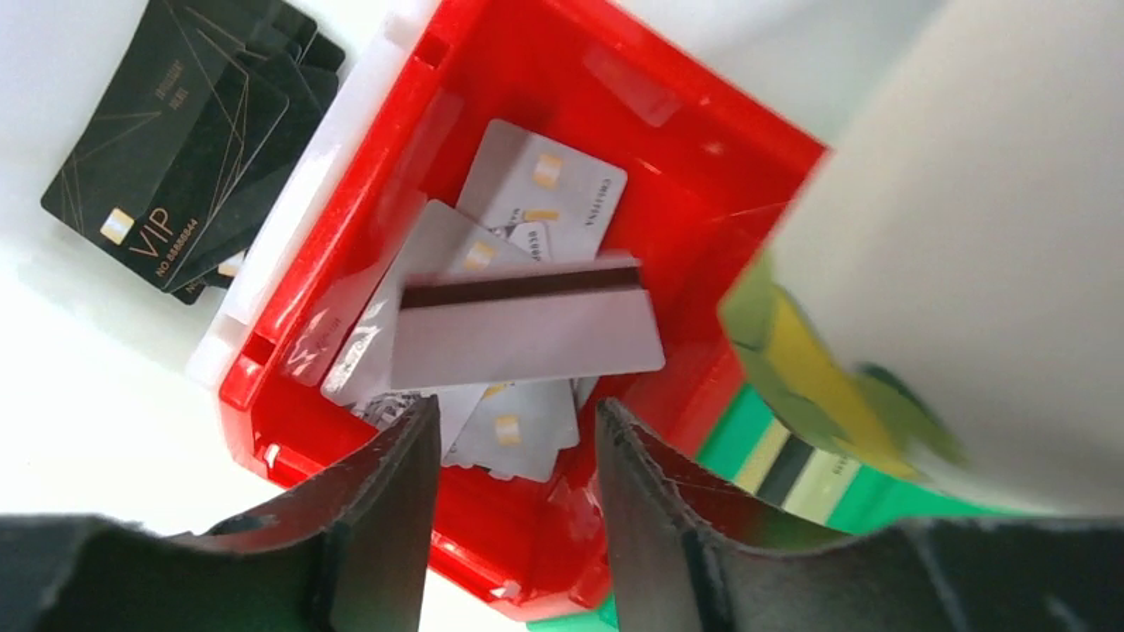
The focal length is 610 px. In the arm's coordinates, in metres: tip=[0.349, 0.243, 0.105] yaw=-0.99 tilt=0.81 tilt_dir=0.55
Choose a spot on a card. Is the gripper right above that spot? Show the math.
Card: at (536, 182)
Going straight down, the gripper lands at: (513, 380)
Error right in the image ≈ 0.009 m
Error up in the image ≈ 0.068 m
Image right, in the arm's axes = (cos(yaw), sin(yaw)) = (cos(-0.99), sin(-0.99)) = (0.549, -0.836)
Image up, in the arm's axes = (-sin(yaw), cos(yaw)) = (0.836, 0.549)
Move = error right × image right + error up × image up = 0.009 × (0.549, -0.836) + 0.068 × (0.836, 0.549) = (0.062, 0.030) m
Target = tip + move = (0.349, 0.243) + (0.062, 0.030) = (0.411, 0.273) m
Distance to move = √(0.062² + 0.030²) = 0.069 m
Lined up (within 0.02 m)? 0.069 ≥ 0.02, so no
